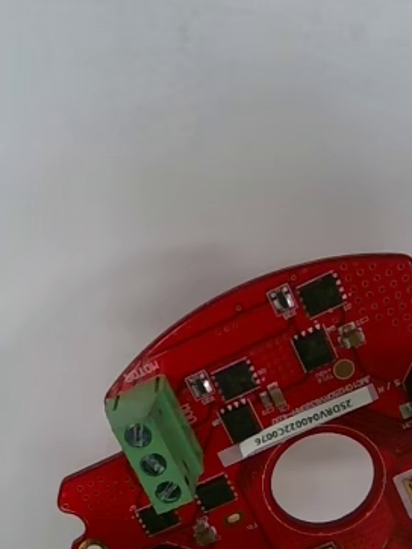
In this picture, how far from the camera is the circuit board at [391, 308]? Round it. Answer in a sentence.
Measured from the camera, the circuit board at [391, 308] is 10 centimeters away.
Would you say point [235, 81] lies more than 5.3 centimeters from where the camera is? Write 1 for yes and 0 for no.
1
Guess how far point [223, 238] is from the lens. Round it. Answer in a sentence.
In this image, the depth of point [223, 238] is roughly 12 centimeters.
Distance of point [349, 332] from the lens? Round it. Tell me briefly.
In camera coordinates, point [349, 332] has a depth of 10 centimeters.
Estimate the camera's range to point [176, 543]. Round it. Tell me briefly.
Looking through the camera, point [176, 543] is about 11 centimeters away.
Please report the distance between the lens and point [61, 246]. Round it. Answer in a sentence.
As far as I can tell, point [61, 246] is 11 centimeters from the camera.
What is the depth value of point [123, 172]? Round it. Tell me briefly.
Point [123, 172] has a depth from the camera of 11 centimeters.
Depth to point [359, 8], please. Round it. Tell me briefly.
In camera coordinates, point [359, 8] has a depth of 11 centimeters.
